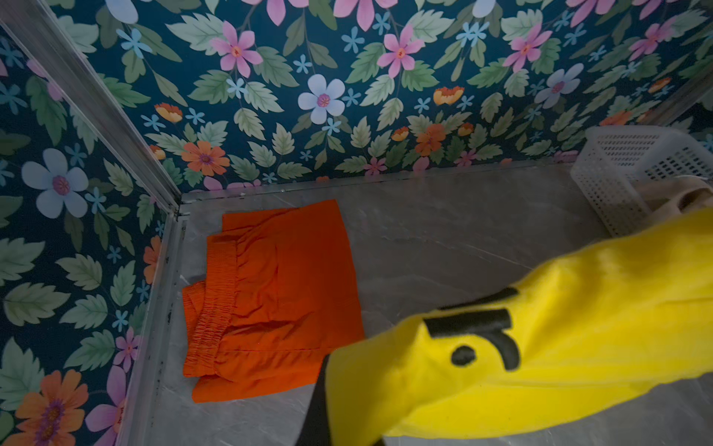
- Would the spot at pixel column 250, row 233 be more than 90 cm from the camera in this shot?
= no
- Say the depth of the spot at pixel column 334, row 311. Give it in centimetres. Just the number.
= 42.6
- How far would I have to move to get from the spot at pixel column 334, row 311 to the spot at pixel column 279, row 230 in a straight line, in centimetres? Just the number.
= 17.6
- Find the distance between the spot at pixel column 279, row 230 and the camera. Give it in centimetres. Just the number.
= 48.1
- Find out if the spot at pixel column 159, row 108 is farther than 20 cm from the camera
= yes
